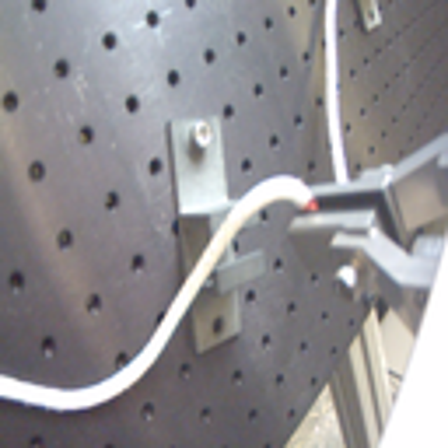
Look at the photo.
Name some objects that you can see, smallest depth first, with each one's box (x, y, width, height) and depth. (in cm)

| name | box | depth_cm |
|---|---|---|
| gray metal bracket | [172, 119, 94, 235] | 17.5 |
| silver screw | [192, 119, 22, 35] | 18.1 |

